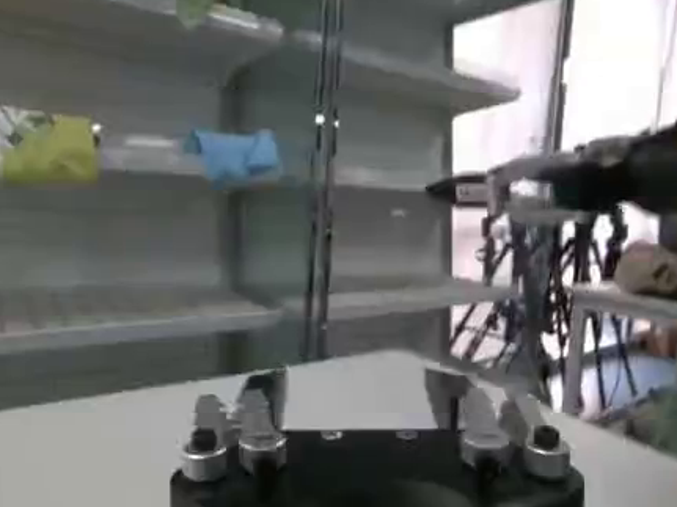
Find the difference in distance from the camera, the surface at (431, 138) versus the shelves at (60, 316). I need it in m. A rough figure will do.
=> Roughly 1.0m.
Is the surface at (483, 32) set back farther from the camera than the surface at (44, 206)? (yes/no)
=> Yes.
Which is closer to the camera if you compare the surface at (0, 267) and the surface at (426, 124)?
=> The surface at (0, 267).
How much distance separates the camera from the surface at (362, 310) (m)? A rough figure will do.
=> Roughly 1.4m.
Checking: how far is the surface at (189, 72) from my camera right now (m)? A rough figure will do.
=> Roughly 1.5m.
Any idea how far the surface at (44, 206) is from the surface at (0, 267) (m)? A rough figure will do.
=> Roughly 0.2m.
